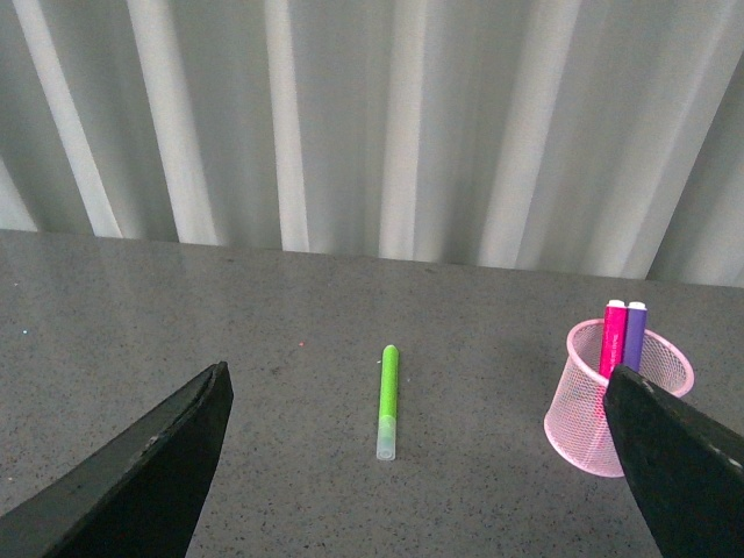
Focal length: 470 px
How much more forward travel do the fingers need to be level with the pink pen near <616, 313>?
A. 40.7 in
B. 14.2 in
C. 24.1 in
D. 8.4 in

D

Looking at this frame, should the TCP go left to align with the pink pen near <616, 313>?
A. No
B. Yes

A

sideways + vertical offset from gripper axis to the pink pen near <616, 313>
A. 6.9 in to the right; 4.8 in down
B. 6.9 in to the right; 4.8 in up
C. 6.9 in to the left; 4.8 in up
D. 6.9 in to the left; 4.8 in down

A

